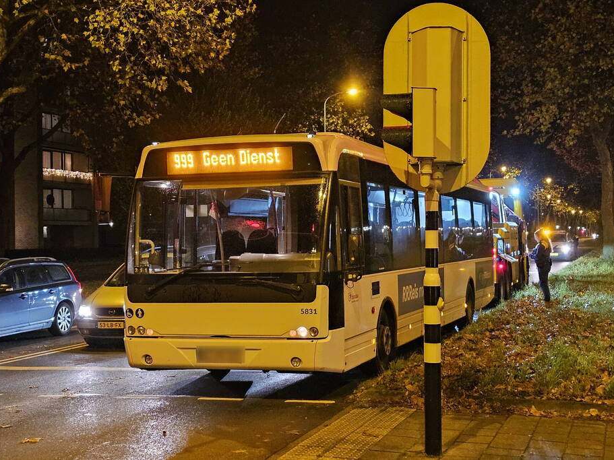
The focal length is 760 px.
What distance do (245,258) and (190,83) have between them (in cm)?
2062

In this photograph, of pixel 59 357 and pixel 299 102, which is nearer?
pixel 59 357

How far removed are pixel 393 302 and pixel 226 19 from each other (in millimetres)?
9993

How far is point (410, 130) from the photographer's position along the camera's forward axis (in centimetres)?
601

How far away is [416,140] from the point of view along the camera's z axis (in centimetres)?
597

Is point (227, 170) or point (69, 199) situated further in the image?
point (69, 199)

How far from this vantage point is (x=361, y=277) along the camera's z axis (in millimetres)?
9156

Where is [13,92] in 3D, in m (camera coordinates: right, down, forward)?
(-7.87, -3.69, 20.54)

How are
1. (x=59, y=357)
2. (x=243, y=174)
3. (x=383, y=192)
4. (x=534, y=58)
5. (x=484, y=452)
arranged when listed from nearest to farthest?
(x=484, y=452)
(x=243, y=174)
(x=383, y=192)
(x=59, y=357)
(x=534, y=58)

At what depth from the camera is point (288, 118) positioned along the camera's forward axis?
33140 mm

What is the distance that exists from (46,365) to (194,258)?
4.64 meters

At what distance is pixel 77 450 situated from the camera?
22.8 feet

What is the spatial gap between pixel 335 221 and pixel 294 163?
81 cm

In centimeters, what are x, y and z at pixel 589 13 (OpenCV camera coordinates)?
(919, -706, 2467)

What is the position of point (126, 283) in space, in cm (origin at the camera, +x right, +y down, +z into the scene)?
(-210, 63, 890)

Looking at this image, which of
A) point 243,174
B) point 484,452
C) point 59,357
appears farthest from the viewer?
point 59,357

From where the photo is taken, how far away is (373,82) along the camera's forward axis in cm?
3418

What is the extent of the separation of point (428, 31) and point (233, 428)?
4.27m

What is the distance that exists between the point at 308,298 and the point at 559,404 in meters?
2.78

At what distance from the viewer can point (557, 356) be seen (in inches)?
368

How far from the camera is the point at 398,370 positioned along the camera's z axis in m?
9.51

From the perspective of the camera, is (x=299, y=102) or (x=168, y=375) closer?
(x=168, y=375)

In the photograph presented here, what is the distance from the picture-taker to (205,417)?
814 cm
